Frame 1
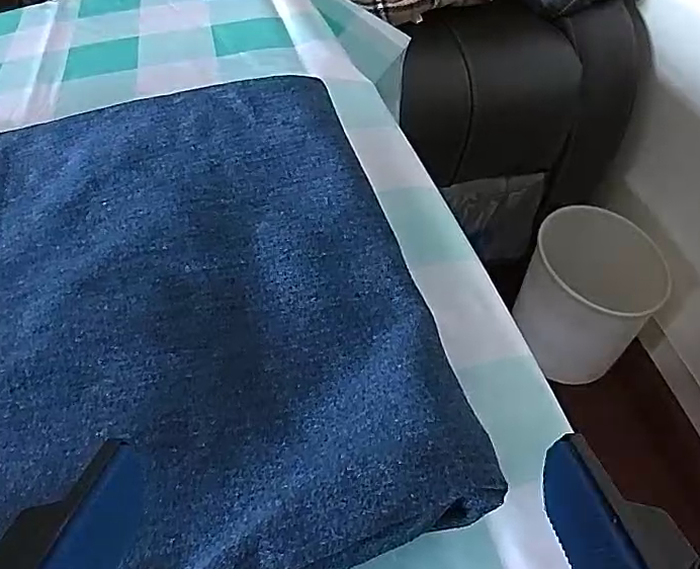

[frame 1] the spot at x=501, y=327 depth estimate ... 0.271 m
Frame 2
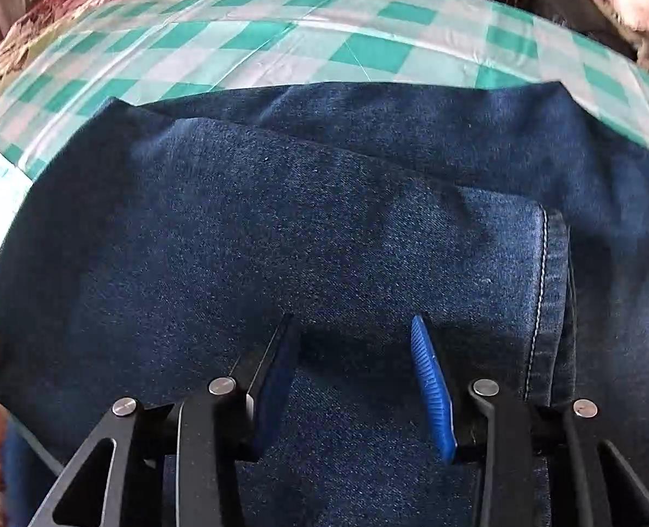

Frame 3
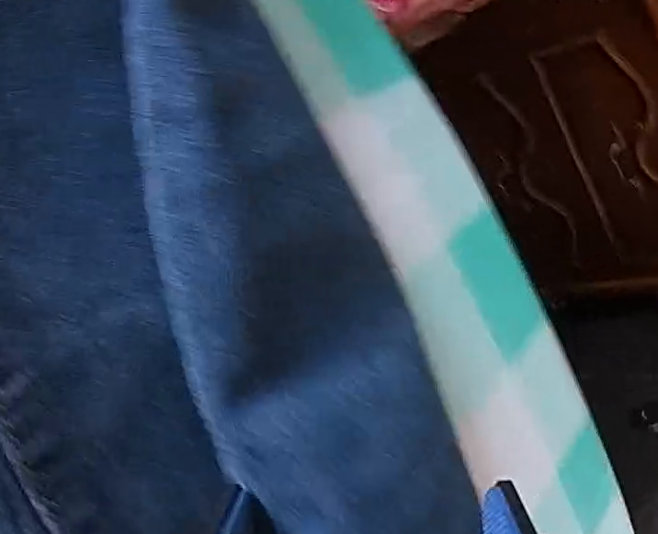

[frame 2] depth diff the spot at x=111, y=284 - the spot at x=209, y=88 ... -0.082 m
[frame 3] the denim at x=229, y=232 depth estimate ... 0.117 m
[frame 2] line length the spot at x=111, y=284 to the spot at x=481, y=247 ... 0.169 m
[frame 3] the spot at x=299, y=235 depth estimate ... 0.128 m
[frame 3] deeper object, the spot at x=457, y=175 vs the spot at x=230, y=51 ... the spot at x=457, y=175
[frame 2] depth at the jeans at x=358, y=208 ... 0.141 m
